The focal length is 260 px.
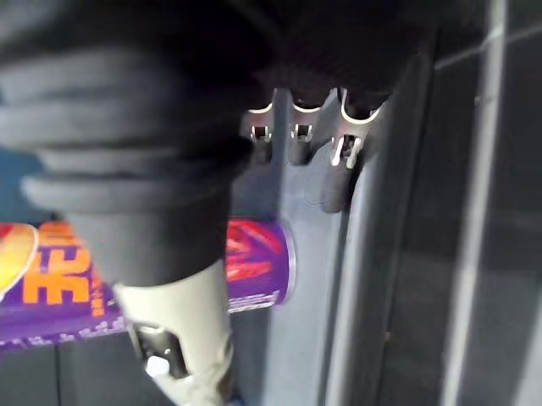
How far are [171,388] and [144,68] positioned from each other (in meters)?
0.085

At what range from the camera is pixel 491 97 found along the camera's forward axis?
14.66 inches

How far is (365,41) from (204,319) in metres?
0.081

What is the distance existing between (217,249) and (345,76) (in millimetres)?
57

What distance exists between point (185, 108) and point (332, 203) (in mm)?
117

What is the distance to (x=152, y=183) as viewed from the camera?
0.050 meters

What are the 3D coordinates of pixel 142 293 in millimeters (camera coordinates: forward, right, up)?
(63, -30, -20)

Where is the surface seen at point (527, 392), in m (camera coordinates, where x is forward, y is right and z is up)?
(0.316, 0.341, -0.234)

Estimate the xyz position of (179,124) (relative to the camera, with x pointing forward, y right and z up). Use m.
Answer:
(0.048, -0.016, 0.016)

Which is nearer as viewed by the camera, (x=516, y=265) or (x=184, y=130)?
(x=184, y=130)

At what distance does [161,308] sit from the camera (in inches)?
2.54

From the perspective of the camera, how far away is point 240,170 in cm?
6.2

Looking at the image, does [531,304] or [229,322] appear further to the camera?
[531,304]

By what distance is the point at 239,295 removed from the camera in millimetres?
170

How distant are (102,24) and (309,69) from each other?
1.77 inches

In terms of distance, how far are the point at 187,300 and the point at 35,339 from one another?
116 millimetres

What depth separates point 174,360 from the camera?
7.2 centimetres

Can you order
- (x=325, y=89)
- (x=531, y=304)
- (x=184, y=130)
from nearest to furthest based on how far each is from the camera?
(x=184, y=130), (x=325, y=89), (x=531, y=304)

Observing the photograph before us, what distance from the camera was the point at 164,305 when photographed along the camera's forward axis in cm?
6.4

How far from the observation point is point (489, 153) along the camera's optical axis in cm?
37.3

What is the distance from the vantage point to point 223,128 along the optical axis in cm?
5.6

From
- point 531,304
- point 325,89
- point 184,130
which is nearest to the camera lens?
point 184,130
